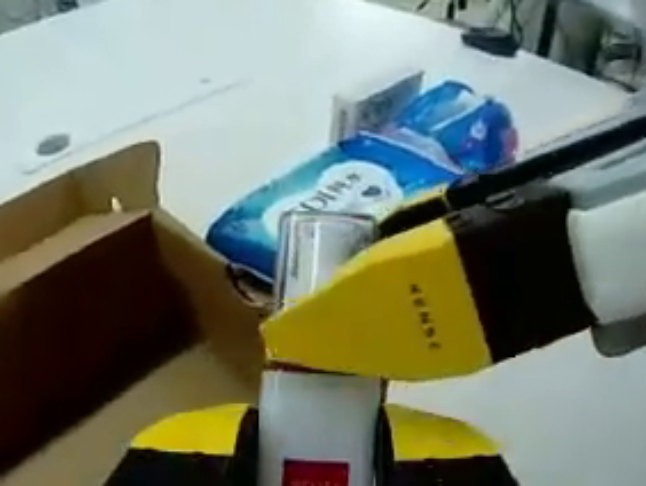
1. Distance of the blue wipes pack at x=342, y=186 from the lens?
I'd estimate 35.0 centimetres.
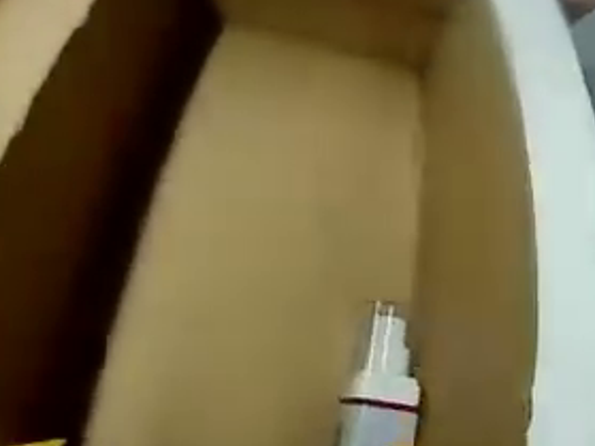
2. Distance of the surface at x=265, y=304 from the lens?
I'd estimate 18.6 centimetres.
